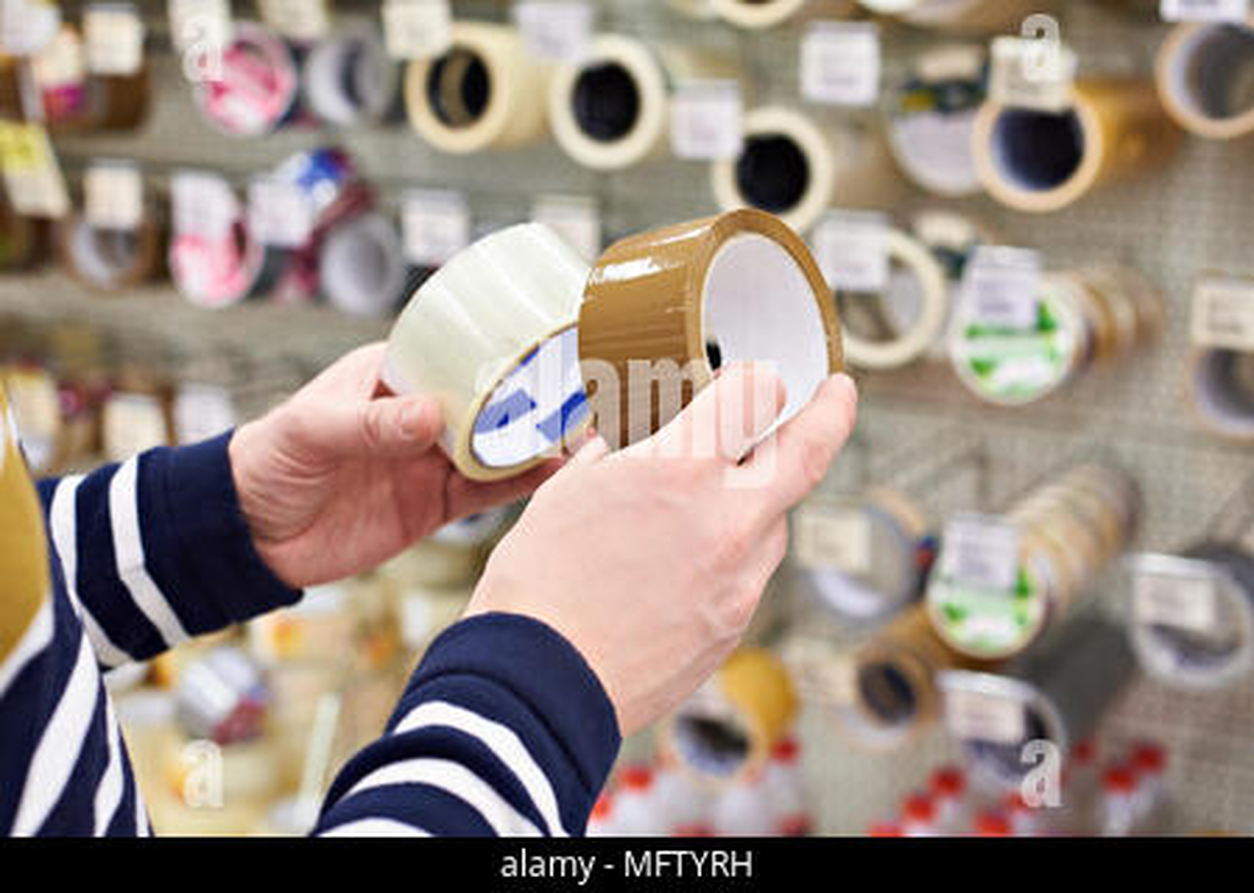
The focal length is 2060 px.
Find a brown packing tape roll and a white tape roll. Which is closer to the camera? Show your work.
Brown packing tape roll: at (699, 313), depth: about 68.3 cm
White tape roll: at (498, 350), depth: about 78.4 cm
Depths: 68.3 < 78.4
Answer: brown packing tape roll
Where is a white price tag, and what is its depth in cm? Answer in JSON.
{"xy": [1177, 598], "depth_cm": 108.3}
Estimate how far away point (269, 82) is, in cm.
142.0
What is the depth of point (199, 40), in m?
1.43
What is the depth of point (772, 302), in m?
0.74
